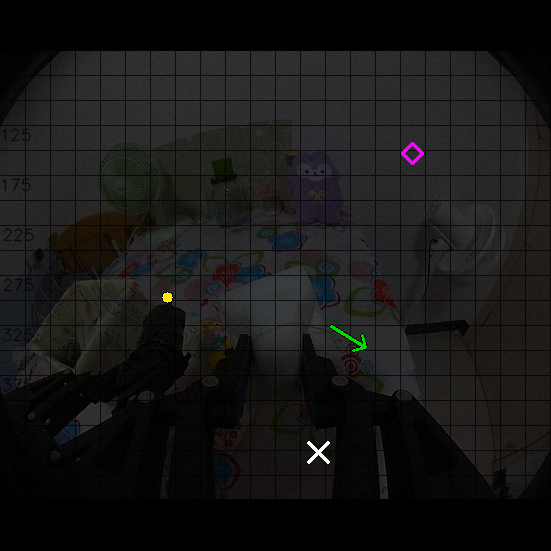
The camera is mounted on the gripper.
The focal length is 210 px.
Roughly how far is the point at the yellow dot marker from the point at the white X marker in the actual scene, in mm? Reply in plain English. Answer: About 338 mm, straight-line.
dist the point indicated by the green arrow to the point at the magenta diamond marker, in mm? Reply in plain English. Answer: It's about 627 mm.
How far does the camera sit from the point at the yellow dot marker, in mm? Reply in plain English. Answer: The depth is 354 mm.
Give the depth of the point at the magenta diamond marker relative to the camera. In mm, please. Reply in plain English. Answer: About 456 mm from the camera.
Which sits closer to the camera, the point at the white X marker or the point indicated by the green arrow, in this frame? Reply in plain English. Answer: That would be the point at the white X marker.
